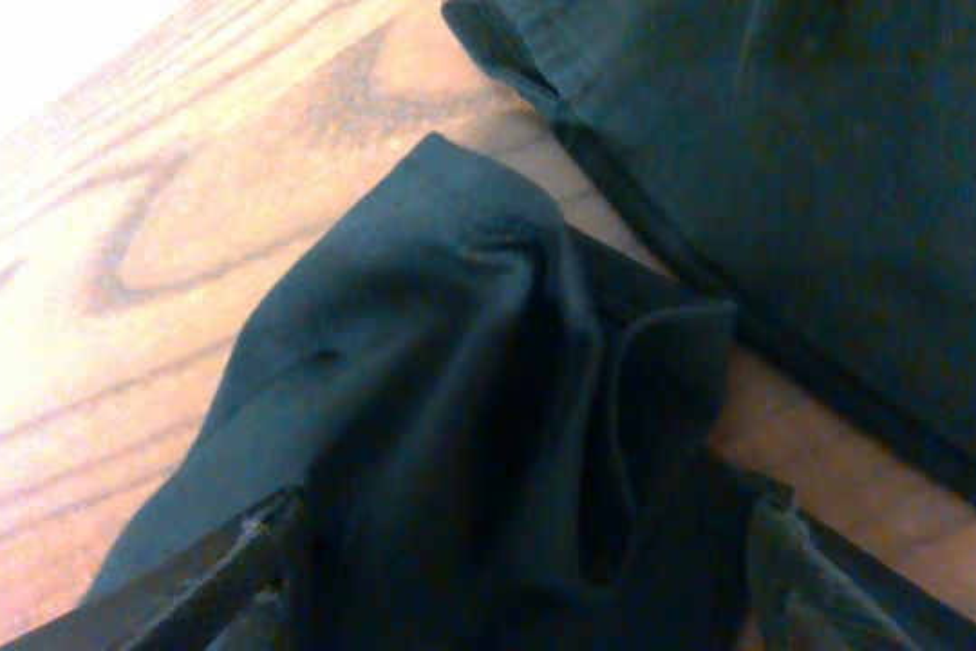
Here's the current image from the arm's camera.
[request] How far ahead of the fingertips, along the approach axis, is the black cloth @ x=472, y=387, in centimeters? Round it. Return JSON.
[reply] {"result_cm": 2}
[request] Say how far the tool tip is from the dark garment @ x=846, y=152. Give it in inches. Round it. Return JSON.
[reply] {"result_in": 3}
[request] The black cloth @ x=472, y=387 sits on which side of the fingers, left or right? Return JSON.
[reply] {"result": "left"}
